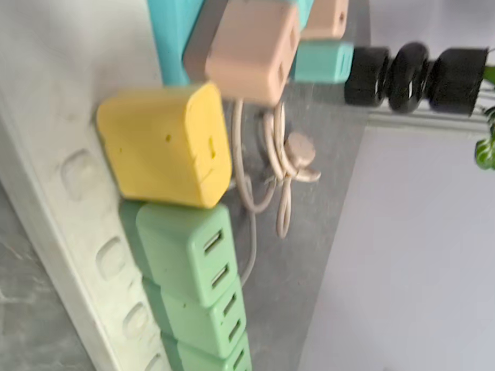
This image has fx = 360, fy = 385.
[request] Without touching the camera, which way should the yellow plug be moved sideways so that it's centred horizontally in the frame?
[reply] right
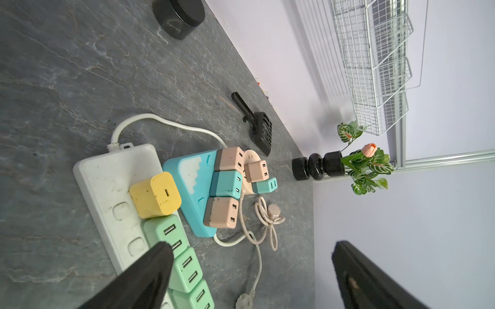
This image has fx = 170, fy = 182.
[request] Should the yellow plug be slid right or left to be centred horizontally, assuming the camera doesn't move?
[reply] right
